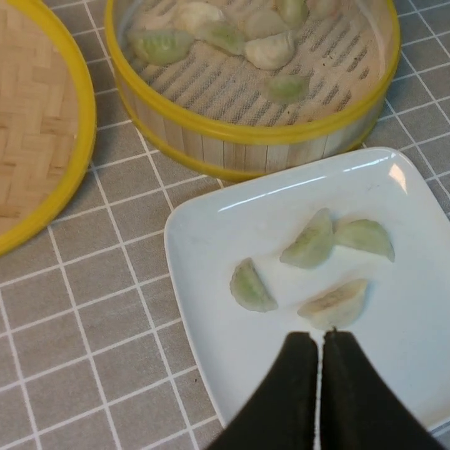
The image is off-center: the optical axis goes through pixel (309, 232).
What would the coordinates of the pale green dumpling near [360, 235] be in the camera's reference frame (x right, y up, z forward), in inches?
1.7, -0.1, 18.3
